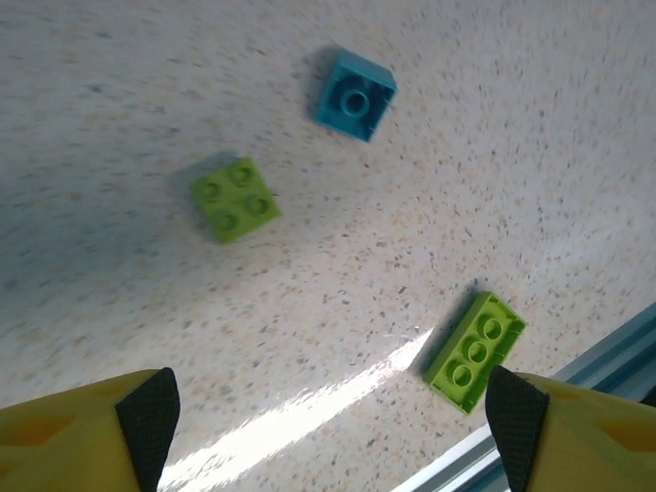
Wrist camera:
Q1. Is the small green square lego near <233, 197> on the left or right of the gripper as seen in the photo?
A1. I'm going with left.

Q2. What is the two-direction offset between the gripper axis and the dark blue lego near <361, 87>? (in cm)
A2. Move 1.3 cm to the right and 5.3 cm up.

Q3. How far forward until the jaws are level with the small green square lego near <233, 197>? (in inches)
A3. It's 4.1 in.

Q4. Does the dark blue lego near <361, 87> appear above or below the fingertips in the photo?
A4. In the photo, the dark blue lego near <361, 87> is above the fingertips.

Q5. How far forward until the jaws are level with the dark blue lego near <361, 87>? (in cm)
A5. Close to 14.4 cm.

